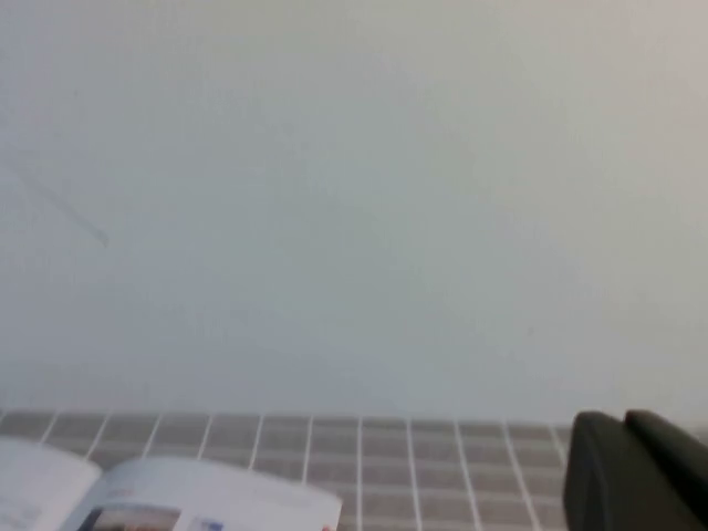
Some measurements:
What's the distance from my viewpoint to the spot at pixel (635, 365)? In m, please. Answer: 0.663 metres
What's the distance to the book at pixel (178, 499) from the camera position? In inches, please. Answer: 22.4 inches
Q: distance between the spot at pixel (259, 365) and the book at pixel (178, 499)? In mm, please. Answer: 145 millimetres
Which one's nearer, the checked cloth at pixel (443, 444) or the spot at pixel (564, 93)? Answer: The spot at pixel (564, 93)
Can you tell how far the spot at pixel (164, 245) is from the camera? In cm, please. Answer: 59.2 centimetres
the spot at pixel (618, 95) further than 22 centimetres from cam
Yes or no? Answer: Yes
